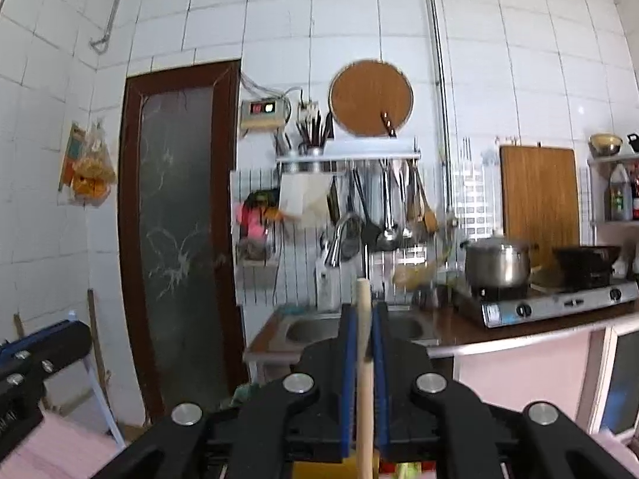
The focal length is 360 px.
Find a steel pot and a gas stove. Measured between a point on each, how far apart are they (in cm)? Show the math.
Steel pot: at (496, 263), depth ≈ 117.8 cm
Gas stove: at (542, 303), depth ≈ 108.4 cm
Difference in the image plane ≈ 19.3 cm
Depth difference = 117.8 - 108.4 = 9.4 cm
Distance = √(difference in the image plane² + depth difference²) = √(19.3² + 9.4²) = 21.5 cm
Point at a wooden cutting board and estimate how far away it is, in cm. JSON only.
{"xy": [538, 178], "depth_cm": 159.2}
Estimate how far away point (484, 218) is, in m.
1.580
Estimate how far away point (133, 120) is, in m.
1.523
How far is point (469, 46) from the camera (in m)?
1.600
